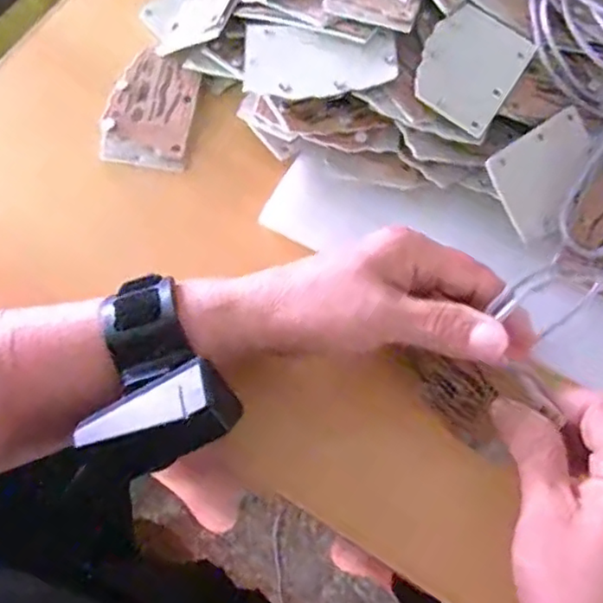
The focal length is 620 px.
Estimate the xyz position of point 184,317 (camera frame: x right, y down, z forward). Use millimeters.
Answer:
(-54, 7, 288)

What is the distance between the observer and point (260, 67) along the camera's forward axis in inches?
13.78

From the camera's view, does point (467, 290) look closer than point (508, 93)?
Yes

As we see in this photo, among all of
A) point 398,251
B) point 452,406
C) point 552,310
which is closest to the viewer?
point 398,251

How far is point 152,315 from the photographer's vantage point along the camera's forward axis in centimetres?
28.7

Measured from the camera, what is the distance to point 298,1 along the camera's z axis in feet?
1.21

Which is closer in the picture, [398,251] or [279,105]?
[398,251]

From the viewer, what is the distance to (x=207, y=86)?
395mm

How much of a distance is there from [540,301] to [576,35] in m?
0.18

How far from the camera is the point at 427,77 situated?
353 millimetres

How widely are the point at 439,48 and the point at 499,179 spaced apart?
8.5 centimetres

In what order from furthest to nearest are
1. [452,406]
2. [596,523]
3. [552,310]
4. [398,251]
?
[552,310], [452,406], [398,251], [596,523]

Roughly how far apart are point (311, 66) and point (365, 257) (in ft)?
0.43

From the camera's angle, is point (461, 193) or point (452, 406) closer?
point (452, 406)

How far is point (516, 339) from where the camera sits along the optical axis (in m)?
0.29

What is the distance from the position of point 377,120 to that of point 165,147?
0.428 feet

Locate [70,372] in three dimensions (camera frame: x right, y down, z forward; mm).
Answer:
(-106, 33, 284)

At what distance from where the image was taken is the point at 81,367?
28.5 cm

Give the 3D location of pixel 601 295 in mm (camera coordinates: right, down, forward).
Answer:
(168, -3, 347)

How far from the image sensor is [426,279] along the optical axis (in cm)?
28.8

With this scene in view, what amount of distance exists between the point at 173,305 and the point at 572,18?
1.012 feet

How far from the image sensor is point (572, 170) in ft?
1.20

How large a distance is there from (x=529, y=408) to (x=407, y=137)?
0.16 metres
